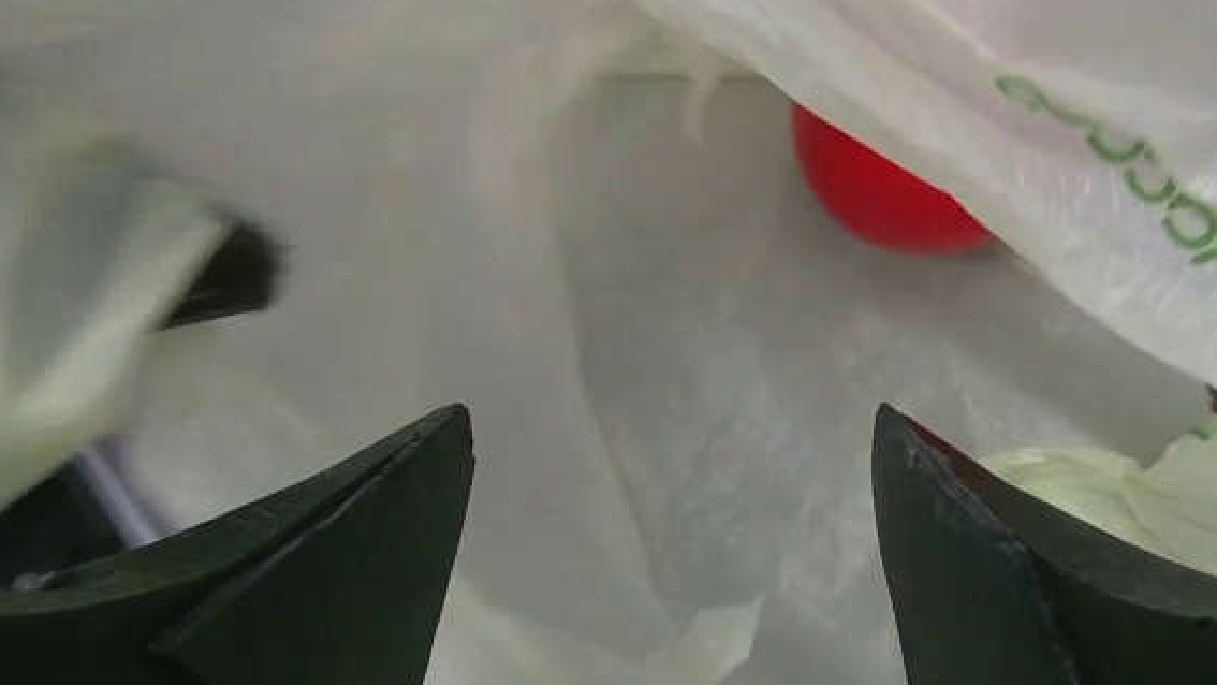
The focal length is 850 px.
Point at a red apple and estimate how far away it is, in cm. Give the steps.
Pixel: (878, 198)
Edges: (794, 150), (960, 250)
Span in pixels = √((960 - 794)² + (250 - 150)²) = 194 px
Physical span ≈ 5.6 cm
Depth = focal length · physical span / span in pixels = 850 · 5.6 / 194 = 24.5 cm
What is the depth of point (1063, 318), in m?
0.255
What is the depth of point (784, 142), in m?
0.289
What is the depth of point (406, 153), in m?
0.338
